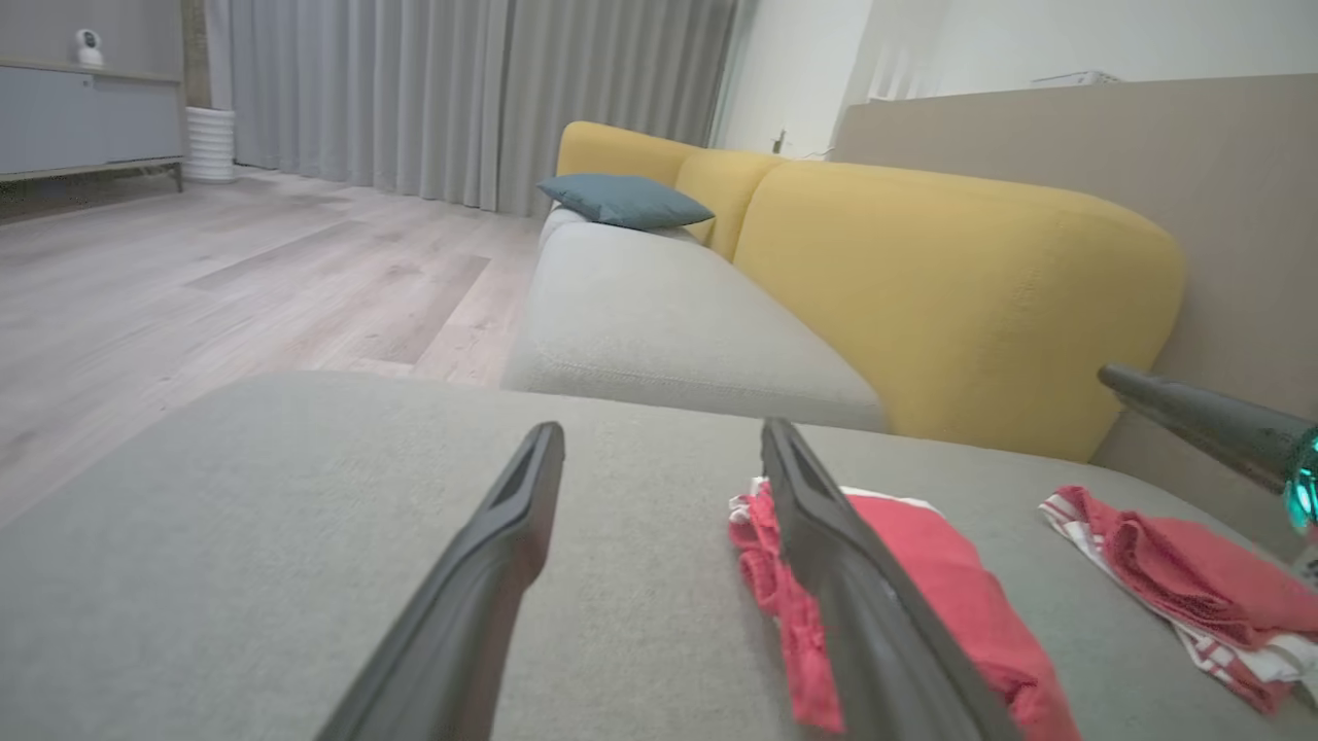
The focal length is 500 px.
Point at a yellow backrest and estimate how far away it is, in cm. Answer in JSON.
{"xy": [927, 287], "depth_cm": 77.3}
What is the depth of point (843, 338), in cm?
97.3
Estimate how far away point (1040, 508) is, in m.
0.419
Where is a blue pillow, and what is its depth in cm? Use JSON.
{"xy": [622, 202], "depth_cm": 166.5}
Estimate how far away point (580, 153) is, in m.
2.730
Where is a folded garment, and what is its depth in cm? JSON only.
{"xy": [927, 557], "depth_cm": 26.2}
